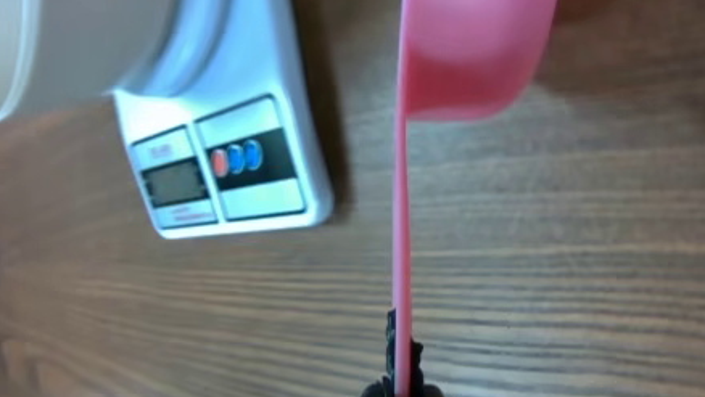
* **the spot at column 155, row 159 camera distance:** 315 millimeters
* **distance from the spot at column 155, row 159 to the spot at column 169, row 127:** 30 millimeters
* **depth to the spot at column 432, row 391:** 85 millimeters
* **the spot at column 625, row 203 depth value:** 158 millimeters
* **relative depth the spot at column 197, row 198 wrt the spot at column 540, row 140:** 123 millimeters
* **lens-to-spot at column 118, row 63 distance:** 232 millimeters
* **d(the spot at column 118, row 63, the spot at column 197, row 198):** 87 millimeters
